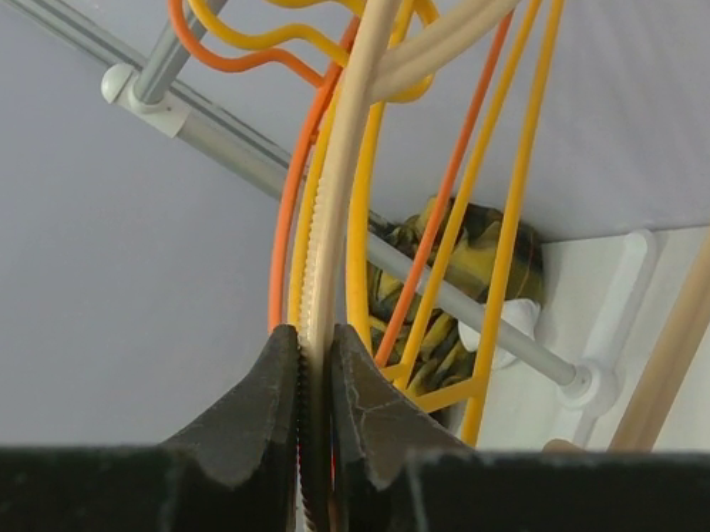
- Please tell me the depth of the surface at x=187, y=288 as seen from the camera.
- 86.9 cm
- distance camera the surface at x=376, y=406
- 9.3 cm
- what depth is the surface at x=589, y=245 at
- 77.4 cm
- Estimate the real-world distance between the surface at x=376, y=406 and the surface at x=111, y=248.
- 80.0 cm
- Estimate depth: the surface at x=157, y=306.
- 84.6 cm
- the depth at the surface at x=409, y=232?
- 90.9 cm
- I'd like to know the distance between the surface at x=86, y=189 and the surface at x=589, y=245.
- 65.5 cm
